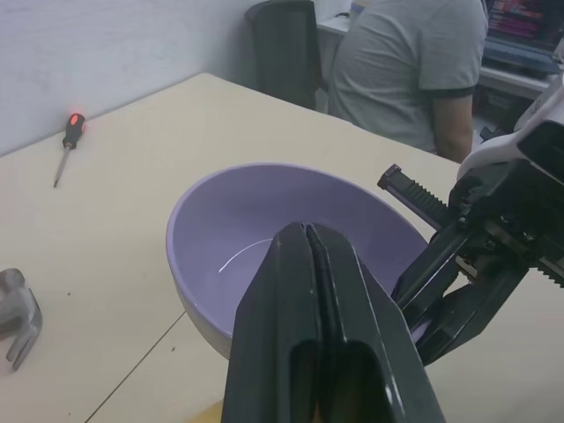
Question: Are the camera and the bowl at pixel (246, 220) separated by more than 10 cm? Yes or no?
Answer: Yes

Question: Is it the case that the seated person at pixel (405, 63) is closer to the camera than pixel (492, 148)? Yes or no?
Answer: No

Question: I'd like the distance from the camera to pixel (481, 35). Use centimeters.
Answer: 76.1

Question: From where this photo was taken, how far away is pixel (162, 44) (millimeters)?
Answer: 689

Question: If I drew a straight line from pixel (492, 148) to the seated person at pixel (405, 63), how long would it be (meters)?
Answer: 0.754

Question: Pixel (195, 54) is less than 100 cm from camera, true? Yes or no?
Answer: Yes

